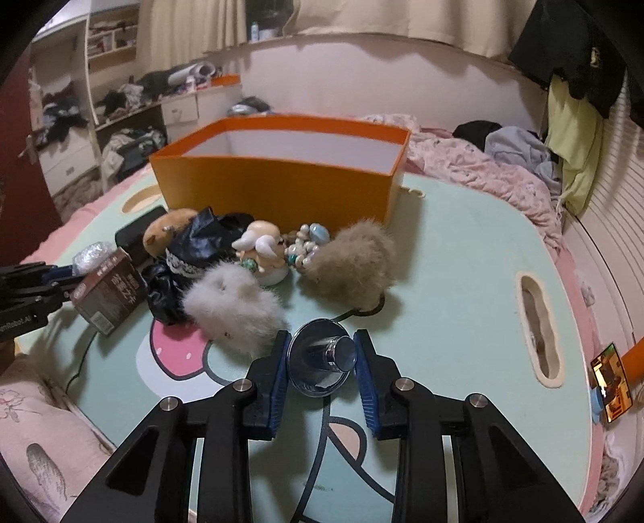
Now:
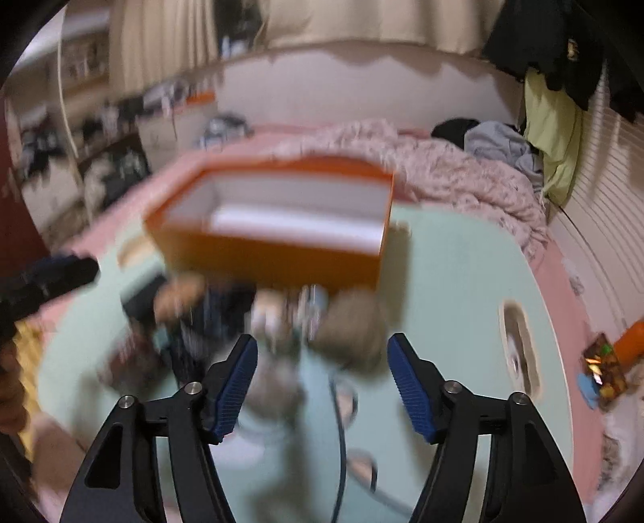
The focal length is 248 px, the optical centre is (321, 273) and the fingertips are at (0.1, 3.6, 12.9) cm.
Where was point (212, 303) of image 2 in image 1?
[202, 219]
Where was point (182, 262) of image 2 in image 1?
[184, 203]
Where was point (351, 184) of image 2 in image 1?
[366, 139]
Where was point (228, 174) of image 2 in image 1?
[243, 126]
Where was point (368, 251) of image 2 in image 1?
[378, 171]
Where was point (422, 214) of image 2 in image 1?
[438, 183]
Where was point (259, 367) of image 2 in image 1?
[239, 282]
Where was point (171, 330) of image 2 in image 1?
[156, 257]
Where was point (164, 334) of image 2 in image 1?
[149, 264]
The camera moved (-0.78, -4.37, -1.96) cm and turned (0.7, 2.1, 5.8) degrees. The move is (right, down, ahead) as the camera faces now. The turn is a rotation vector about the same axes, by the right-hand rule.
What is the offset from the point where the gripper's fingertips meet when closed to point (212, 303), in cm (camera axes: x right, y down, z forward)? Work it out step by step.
Same point in image 1: (202, 219)
Lens distortion: too large to triangulate
Depth ≈ 15.2 cm
Right of the camera ≈ -7.2 cm
Down from the camera ≈ 2.0 cm
Offset = (right, down, depth) − fingertips = (-7.2, 2.0, 15.2) − (0.1, 3.6, 12.9) = (-7.3, -1.6, 2.3) cm
Would the fingertips close on that exact spot? no
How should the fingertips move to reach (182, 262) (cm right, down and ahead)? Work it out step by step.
Same point in image 1: (184, 203)
Lens distortion: too large to triangulate
Depth ≈ 23.2 cm
Right of the camera ≈ -14.6 cm
Down from the camera ≈ -1.2 cm
Offset = (right, down, depth) − fingertips = (-14.6, -1.2, 23.2) − (0.1, 3.6, 12.9) = (-14.7, -4.8, 10.3) cm
Would the fingertips close on that exact spot? no
